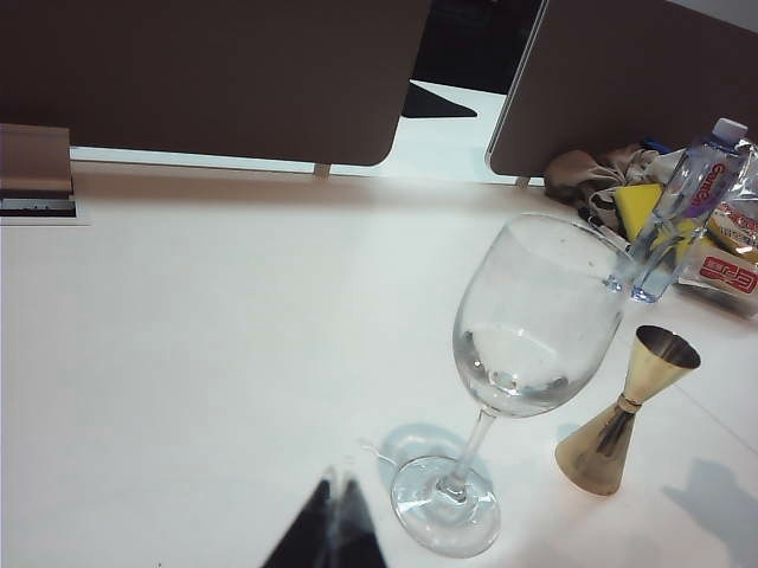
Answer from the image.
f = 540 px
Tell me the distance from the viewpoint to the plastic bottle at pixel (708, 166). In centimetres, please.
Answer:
61.3 centimetres from the camera.
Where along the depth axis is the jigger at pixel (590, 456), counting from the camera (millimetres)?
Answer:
Depth: 402 millimetres.
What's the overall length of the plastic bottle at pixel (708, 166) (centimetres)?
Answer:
It comes to about 23.5 centimetres.
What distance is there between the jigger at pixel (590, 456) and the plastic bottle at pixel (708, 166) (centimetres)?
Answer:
Straight line: 39.8 centimetres.
